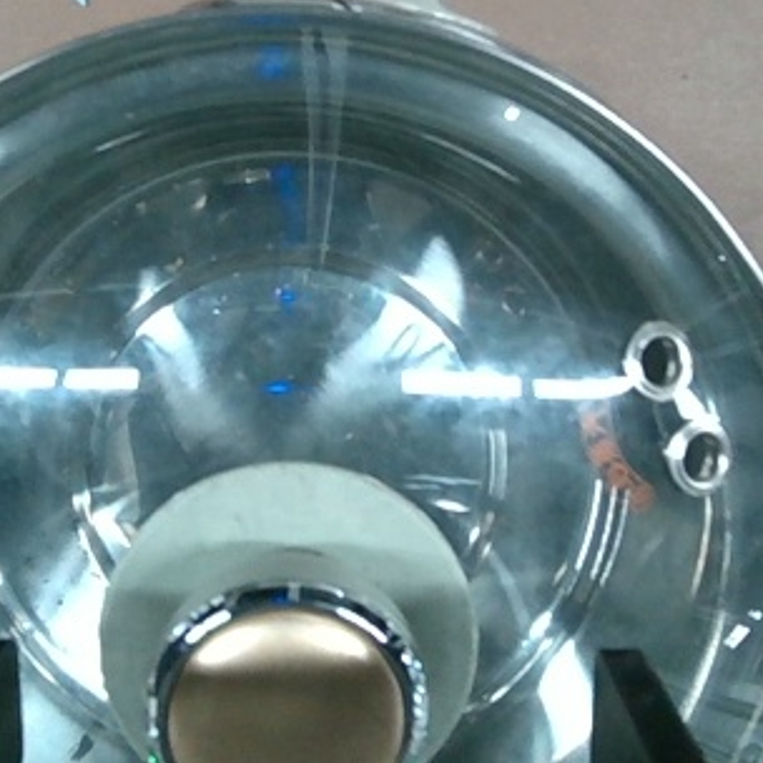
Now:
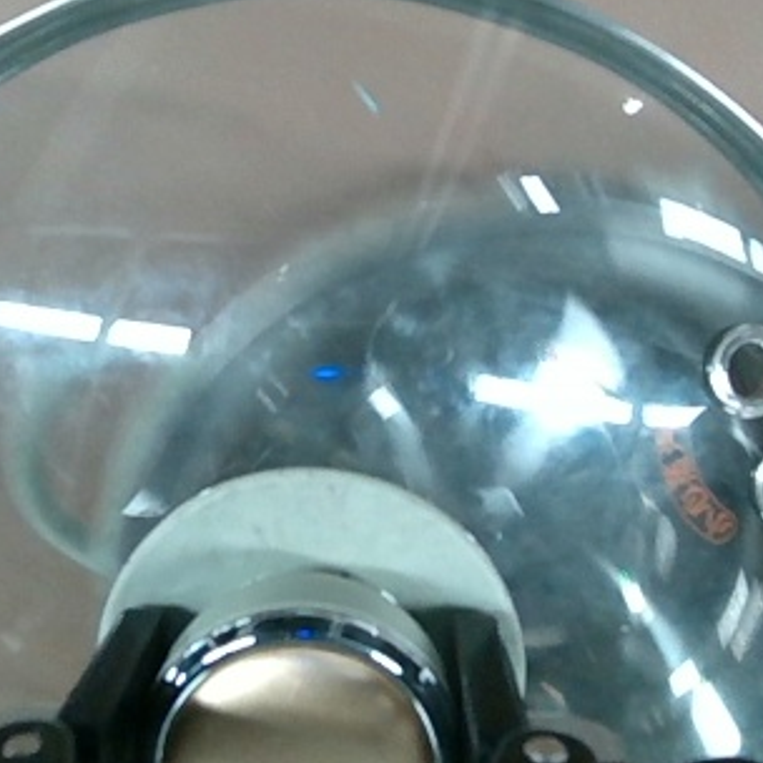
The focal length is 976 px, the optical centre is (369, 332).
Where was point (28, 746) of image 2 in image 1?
on the gripper
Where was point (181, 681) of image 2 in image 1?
moved
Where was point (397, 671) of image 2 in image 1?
moved
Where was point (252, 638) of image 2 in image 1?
moved
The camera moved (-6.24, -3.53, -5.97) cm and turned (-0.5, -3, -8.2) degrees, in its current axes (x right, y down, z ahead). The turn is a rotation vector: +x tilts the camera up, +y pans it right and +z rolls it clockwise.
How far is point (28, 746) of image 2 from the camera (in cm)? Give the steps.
Match in image 1: it moves with the camera, so can't triangulate
Depth ≈ 11.4 cm
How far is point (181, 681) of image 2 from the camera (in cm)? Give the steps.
Match in image 1: it moved, so can't triangulate
Depth ≈ 13.5 cm
